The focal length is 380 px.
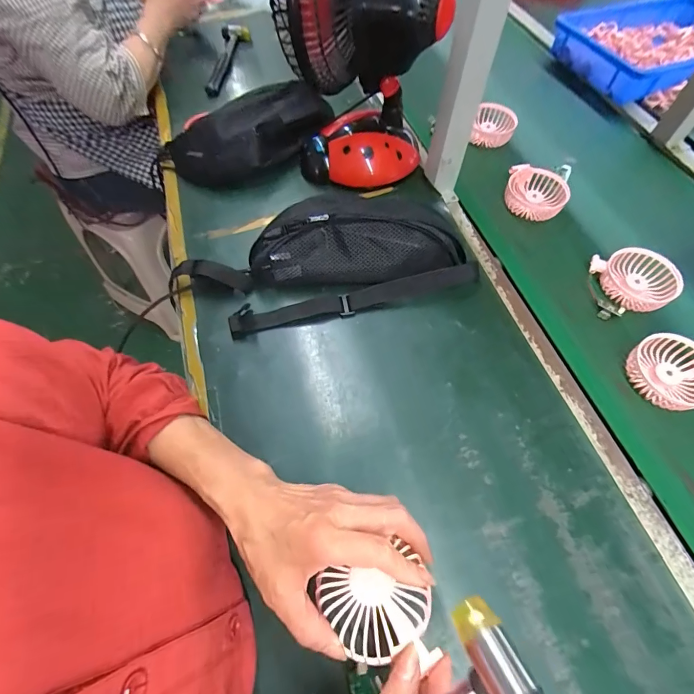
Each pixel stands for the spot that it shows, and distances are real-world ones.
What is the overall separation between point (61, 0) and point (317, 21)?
461 mm

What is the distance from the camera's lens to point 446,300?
1.603ft

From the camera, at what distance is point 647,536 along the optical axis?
1.193 feet

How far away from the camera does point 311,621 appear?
0.257 metres

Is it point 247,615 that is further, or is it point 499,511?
point 499,511

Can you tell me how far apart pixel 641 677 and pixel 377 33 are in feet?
2.303

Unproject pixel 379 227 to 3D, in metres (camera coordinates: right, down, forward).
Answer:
(0.041, -0.151, 0.479)

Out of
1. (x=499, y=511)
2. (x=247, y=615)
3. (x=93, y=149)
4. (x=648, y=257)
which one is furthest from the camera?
(x=93, y=149)

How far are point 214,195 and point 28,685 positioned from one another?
600 mm

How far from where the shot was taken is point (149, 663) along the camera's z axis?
0.221 meters

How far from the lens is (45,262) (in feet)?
4.484

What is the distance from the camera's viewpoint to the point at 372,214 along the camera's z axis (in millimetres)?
482

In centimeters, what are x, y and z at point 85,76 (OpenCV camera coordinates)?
(-42.3, -43.6, 61.1)

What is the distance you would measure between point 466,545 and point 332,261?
1.176 feet

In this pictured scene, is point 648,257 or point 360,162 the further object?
point 360,162

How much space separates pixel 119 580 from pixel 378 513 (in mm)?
171

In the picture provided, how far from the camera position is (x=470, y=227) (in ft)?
1.845

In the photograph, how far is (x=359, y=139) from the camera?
566 millimetres

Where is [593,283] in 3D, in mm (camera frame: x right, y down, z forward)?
(329, -85, 504)

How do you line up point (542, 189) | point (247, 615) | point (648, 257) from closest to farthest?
point (247, 615), point (648, 257), point (542, 189)

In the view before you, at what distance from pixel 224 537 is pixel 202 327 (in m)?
0.262

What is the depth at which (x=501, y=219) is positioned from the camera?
576 millimetres

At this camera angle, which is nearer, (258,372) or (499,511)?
(499,511)
